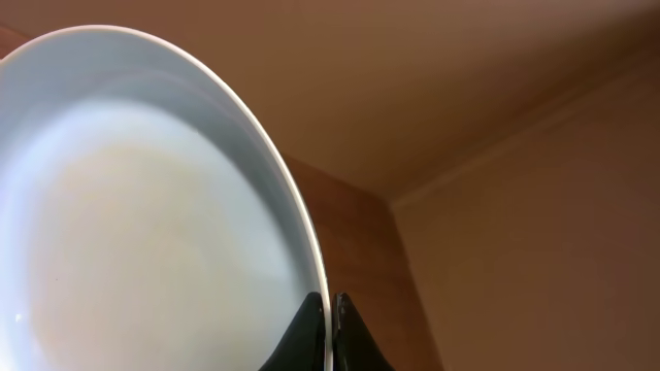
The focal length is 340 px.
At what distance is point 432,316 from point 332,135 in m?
0.458

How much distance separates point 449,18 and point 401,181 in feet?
1.403

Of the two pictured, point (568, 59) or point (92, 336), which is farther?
point (568, 59)

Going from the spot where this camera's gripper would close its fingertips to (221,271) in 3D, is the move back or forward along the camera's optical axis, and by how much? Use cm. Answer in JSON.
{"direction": "forward", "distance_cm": 3.1}

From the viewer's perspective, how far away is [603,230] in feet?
1.931

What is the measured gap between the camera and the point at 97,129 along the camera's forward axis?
0.444 ft

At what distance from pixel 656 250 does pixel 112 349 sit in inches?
29.32

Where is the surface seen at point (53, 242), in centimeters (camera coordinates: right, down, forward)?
(-11.5, 2.5, 13.9)

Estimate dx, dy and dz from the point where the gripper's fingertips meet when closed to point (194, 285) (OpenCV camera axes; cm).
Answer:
(-5.1, 0.4, 3.3)

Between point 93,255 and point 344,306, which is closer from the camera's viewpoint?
point 344,306

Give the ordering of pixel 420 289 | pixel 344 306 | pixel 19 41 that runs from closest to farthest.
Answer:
pixel 344 306
pixel 19 41
pixel 420 289

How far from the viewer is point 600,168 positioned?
613 mm

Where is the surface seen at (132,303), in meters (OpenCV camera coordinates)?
(-0.077, 0.048, 0.132)

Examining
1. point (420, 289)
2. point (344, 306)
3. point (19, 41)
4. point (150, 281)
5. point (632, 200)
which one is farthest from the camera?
point (420, 289)

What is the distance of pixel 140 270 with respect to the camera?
132 millimetres

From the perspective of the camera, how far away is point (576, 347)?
1.864ft

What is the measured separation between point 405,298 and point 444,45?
0.499 meters

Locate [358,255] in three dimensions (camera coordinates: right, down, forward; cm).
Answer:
(6.1, 13.8, 65.4)

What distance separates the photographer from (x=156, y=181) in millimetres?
133

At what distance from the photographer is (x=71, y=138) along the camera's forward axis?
137 millimetres

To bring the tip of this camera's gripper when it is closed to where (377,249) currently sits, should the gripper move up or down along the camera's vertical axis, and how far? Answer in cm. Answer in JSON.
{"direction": "down", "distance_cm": 10.7}

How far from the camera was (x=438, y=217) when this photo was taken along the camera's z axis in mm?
790

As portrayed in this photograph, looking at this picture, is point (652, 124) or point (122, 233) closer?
point (122, 233)

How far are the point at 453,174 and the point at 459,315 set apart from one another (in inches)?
12.37

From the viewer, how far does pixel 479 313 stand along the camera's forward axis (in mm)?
679

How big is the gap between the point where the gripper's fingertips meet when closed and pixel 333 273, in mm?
486

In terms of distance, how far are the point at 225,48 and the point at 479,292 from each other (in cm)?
65.3
